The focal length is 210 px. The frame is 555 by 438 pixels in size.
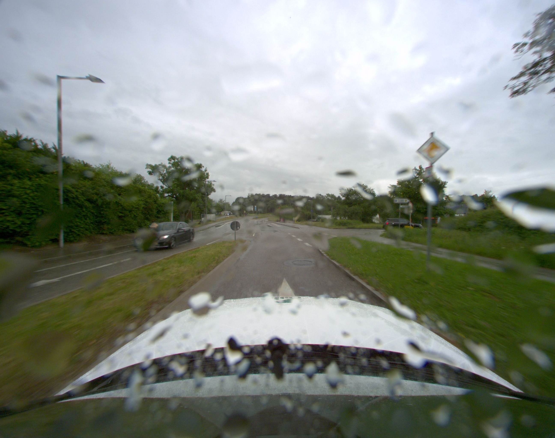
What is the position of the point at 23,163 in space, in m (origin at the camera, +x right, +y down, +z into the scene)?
(-11.44, -2.39, 9.20)

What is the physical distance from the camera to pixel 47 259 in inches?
312

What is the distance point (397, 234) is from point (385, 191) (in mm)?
5134

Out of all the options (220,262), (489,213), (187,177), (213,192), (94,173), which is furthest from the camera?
(213,192)

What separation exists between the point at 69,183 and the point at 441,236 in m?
19.5

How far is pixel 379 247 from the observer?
7.93 meters

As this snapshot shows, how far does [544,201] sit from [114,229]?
23.6 m

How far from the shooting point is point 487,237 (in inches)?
357

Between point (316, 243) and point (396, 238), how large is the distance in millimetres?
5378

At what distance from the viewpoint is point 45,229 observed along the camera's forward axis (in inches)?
372

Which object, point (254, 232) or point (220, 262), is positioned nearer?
point (220, 262)

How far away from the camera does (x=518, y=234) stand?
8.55 metres

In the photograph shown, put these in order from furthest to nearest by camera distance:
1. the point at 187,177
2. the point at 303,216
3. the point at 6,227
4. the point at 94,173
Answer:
1. the point at 303,216
2. the point at 187,177
3. the point at 94,173
4. the point at 6,227

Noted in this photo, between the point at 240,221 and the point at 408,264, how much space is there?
377 inches

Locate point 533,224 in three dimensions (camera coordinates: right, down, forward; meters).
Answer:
(9.98, 0.24, 8.22)

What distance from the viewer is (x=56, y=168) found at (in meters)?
10.9

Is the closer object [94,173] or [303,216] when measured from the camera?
[94,173]

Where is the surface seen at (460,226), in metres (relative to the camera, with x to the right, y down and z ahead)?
(10.23, 0.49, 11.89)

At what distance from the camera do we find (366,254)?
277 inches

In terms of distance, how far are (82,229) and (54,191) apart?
7.42 feet

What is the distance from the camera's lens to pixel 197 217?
2603 inches

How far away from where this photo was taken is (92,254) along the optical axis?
9.67m

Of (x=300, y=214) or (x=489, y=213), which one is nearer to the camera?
(x=489, y=213)
